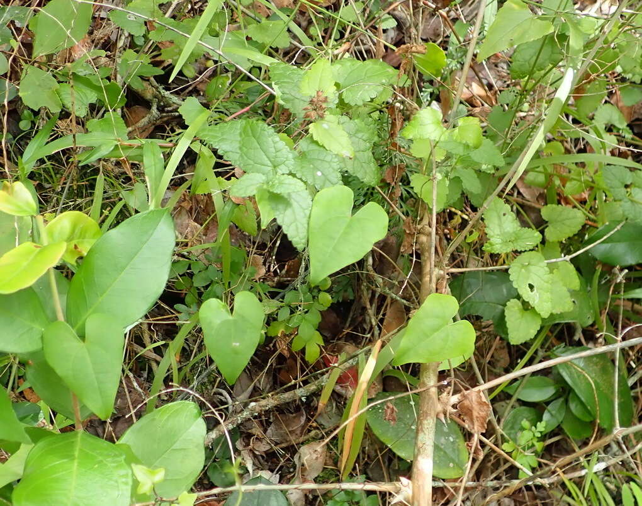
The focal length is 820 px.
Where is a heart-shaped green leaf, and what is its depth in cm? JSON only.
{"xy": [87, 359], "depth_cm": 59.2}
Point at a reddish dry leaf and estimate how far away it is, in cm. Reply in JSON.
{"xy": [474, 410], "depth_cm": 83.1}
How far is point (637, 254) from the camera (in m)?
1.011
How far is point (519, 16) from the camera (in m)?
0.849
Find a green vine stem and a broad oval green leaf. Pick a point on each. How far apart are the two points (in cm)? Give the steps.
Green vine stem: at (58, 316), depth ≈ 61.8 cm
Broad oval green leaf: at (123, 270), depth ≈ 63.1 cm
Gap across the image ≈ 5.7 cm
Depth gap = 63.1 - 61.8 = 1.3 cm
Straight-line distance = √(gap across the image² + depth gap²) = √(5.7² + 1.3²) = 5.8 cm
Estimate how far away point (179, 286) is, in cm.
97.2
